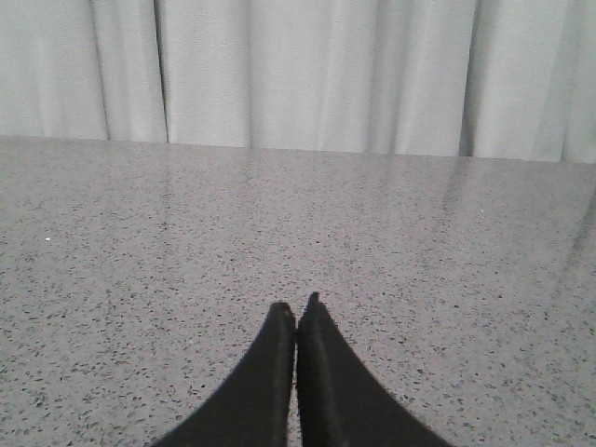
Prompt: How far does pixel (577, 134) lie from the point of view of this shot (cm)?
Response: I'd estimate 69.3 centimeters.

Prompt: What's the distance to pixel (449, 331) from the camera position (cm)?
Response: It's roughly 27.3 centimeters from the lens.

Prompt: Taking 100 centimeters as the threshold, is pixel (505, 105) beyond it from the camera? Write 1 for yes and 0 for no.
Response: 0

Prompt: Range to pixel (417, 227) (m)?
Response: Estimated at 0.408 meters.

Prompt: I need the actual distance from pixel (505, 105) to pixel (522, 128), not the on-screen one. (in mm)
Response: I get 42 millimeters.

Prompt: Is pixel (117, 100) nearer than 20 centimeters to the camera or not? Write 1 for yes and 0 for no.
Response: 0

